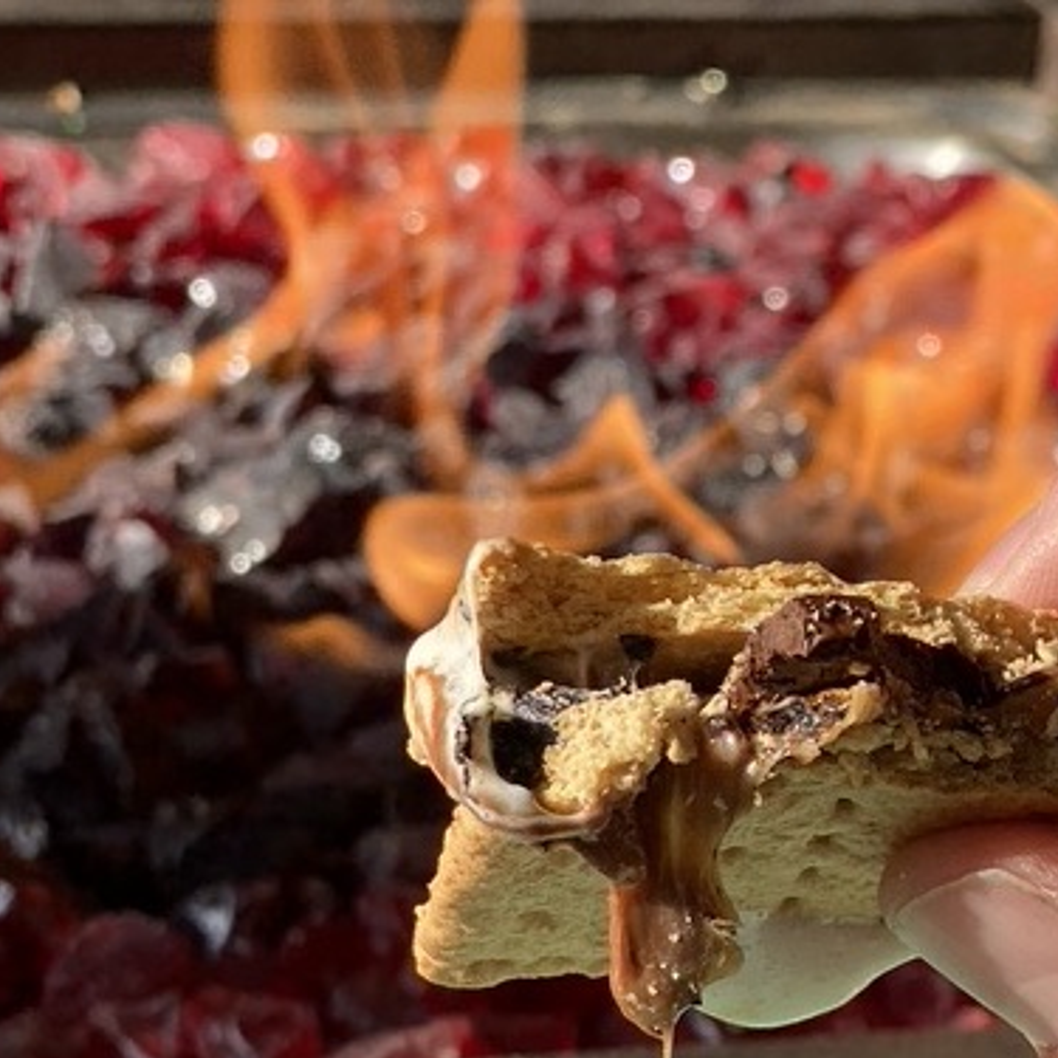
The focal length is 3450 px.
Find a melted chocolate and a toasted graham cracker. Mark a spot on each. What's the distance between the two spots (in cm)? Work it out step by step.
Melted chocolate: at (678, 884), depth ~ 25.0 cm
Toasted graham cracker: at (782, 751), depth ~ 24.3 cm
Gap across the image ~ 1.2 cm
Depth gap = 25.0 - 24.3 = 0.7 cm
Total distance = sqrt(gap across the image**2 + depth gap**2) = sqrt(1.2**2 + 0.7**2) = 1.4 cm
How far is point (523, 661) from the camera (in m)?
0.247
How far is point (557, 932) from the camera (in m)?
0.280
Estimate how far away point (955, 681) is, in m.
0.248
